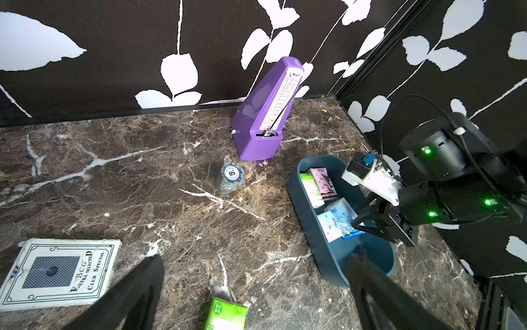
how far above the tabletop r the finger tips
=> 0.234 meters
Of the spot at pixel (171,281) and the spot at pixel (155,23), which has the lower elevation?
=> the spot at pixel (171,281)
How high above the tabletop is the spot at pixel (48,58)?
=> 0.085 meters
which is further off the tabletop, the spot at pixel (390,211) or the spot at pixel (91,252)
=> the spot at pixel (390,211)
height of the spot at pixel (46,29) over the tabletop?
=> 0.125 meters
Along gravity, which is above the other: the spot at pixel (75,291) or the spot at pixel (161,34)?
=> the spot at pixel (161,34)
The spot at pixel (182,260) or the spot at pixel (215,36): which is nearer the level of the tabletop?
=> the spot at pixel (182,260)
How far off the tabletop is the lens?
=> 0.333 meters
